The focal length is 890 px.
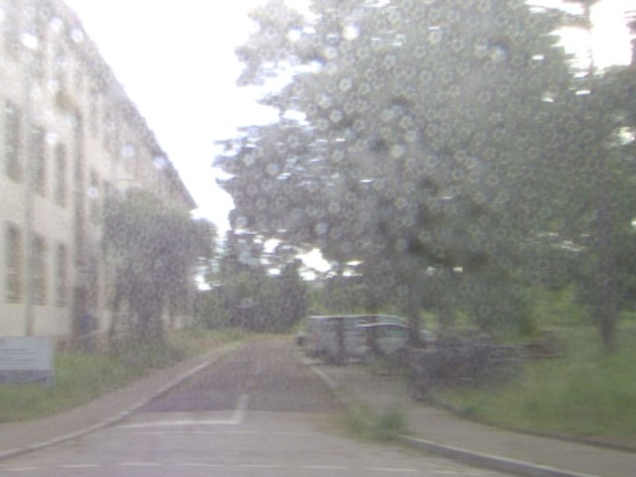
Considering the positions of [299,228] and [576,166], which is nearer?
[576,166]

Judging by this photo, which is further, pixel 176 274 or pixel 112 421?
pixel 176 274

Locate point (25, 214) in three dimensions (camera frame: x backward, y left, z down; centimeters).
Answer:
(-2667, 899, -77)

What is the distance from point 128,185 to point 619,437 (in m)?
38.1

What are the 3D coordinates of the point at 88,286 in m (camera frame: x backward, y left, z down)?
(-35.89, 9.45, 1.82)

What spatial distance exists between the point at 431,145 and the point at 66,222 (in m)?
14.5

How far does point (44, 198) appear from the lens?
28832 mm

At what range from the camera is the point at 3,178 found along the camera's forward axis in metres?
24.4

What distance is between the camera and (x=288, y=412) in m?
15.8

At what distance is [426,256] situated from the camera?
91.2ft

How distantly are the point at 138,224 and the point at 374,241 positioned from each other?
42.4 feet

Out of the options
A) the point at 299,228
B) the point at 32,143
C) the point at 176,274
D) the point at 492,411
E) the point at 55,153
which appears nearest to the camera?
the point at 492,411

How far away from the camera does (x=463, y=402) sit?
16241mm

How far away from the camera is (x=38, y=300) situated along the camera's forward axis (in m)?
27.7

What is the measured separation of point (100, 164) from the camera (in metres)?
38.8

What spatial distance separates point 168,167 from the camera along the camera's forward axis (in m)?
60.2

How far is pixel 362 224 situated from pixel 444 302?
126 inches

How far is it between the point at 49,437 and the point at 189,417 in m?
3.11

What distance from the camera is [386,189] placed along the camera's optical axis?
2827 centimetres

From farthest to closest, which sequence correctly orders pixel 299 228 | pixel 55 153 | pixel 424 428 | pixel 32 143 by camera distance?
pixel 55 153
pixel 32 143
pixel 299 228
pixel 424 428

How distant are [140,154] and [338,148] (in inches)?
1131

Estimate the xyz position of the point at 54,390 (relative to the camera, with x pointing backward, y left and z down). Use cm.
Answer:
(-1647, 506, 277)
